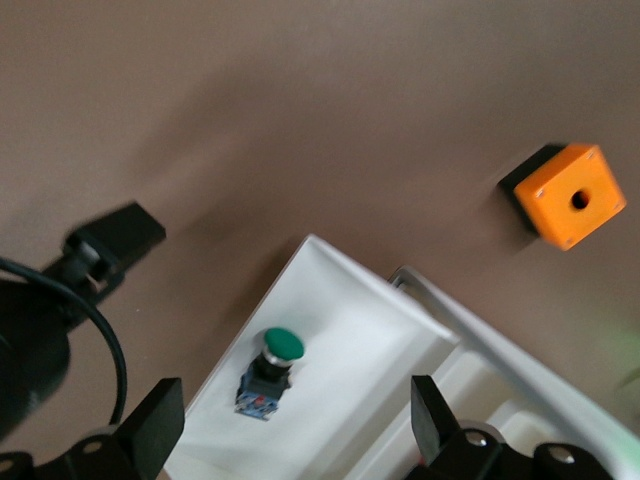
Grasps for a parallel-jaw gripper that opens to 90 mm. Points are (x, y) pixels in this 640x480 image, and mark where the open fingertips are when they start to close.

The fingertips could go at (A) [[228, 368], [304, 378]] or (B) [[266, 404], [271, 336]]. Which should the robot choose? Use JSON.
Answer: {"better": "A", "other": "too_narrow"}

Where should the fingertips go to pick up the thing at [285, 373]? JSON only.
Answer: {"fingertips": [[236, 365], [296, 386]]}

